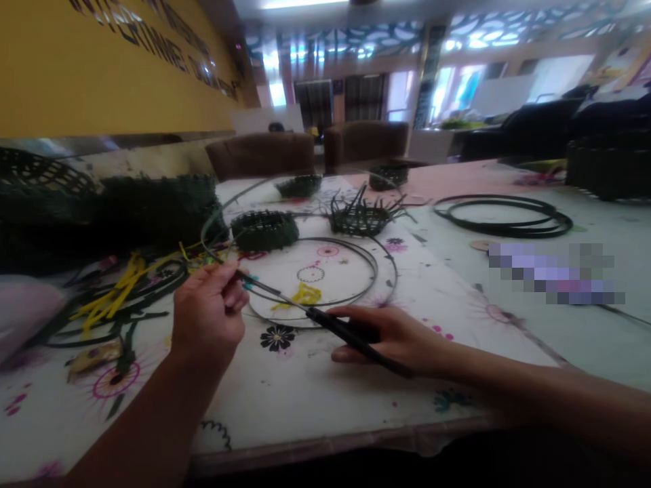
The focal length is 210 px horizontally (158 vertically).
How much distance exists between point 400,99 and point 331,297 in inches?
227.41

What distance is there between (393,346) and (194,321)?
187 millimetres

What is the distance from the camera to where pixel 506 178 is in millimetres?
888

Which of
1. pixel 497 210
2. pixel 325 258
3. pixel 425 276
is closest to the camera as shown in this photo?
pixel 425 276

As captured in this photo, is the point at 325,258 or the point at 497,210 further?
the point at 497,210

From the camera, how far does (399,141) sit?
5.379ft

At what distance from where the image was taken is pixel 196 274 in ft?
0.759

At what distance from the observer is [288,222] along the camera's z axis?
0.510 m

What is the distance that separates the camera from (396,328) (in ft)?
0.684

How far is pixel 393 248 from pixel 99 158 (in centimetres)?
112.0

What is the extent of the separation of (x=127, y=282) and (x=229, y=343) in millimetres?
388

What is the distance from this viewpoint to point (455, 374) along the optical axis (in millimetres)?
188

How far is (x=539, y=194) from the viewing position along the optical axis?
726mm

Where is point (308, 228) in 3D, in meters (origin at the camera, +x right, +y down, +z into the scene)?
(-0.052, -0.059, 0.613)

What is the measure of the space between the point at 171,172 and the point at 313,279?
137.0 centimetres

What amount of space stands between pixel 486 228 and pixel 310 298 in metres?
0.506

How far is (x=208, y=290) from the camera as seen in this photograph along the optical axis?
7.70 inches

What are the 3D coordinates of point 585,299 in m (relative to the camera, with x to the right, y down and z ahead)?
(0.416, 0.118, 0.359)

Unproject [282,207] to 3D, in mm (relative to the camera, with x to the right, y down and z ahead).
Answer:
(-164, -179, 789)

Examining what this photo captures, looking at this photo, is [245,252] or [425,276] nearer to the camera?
[425,276]

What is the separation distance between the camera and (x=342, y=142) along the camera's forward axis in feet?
5.120

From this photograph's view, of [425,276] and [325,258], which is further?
[325,258]

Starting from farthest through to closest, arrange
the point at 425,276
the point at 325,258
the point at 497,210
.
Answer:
the point at 497,210 → the point at 325,258 → the point at 425,276
